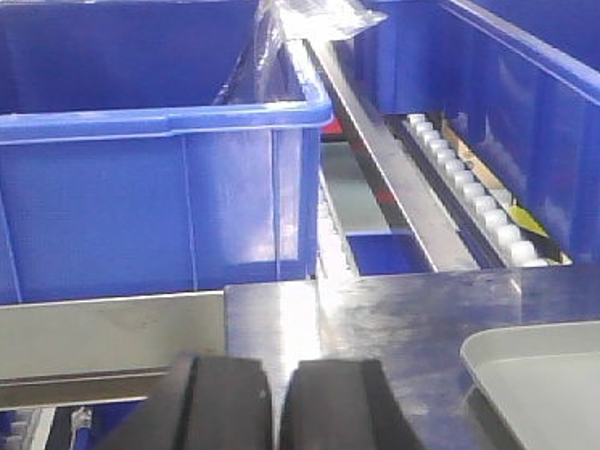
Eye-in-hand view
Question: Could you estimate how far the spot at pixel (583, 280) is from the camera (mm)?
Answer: about 584 millimetres

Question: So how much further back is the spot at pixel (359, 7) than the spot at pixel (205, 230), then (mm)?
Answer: about 205 millimetres

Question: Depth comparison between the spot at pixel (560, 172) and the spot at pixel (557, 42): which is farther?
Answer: the spot at pixel (557, 42)

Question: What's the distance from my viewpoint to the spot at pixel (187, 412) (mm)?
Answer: about 101 millimetres

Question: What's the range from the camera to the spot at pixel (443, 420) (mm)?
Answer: about 419 millimetres

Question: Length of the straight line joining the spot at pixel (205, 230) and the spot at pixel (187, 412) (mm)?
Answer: about 501 millimetres

